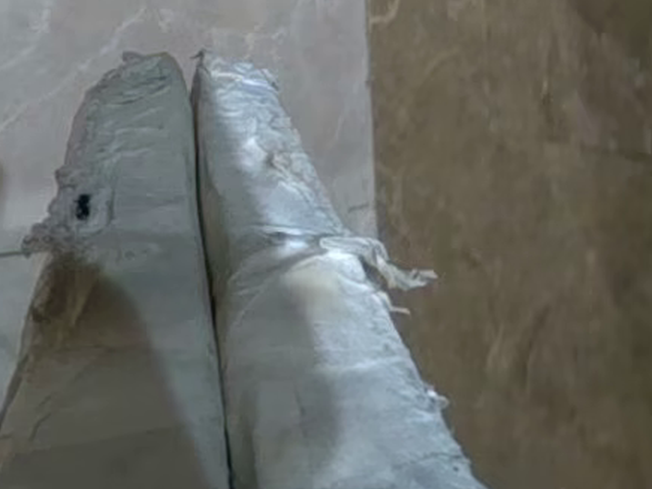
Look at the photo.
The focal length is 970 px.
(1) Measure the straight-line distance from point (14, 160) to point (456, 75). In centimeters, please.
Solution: 30.5 centimeters
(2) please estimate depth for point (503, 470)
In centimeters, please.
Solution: 70.4 centimeters
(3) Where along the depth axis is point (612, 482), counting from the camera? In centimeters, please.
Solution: 61.0 centimeters
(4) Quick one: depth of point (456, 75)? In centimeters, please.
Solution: 66.1 centimeters
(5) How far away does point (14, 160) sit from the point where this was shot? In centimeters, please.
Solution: 64.8 centimeters
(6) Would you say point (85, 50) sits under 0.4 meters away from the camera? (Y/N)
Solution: N
